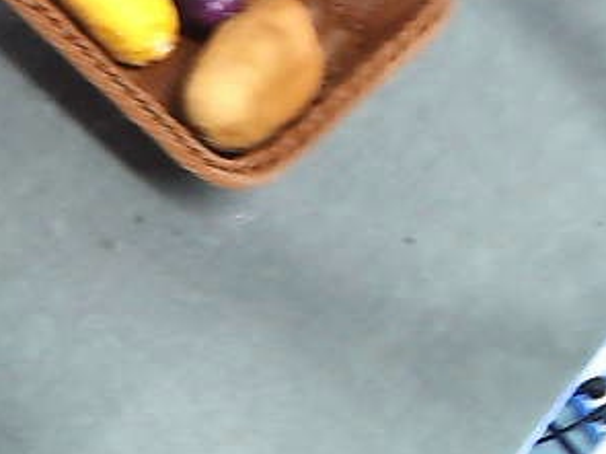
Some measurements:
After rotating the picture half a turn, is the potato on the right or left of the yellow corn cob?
left

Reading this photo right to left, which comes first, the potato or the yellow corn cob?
the potato

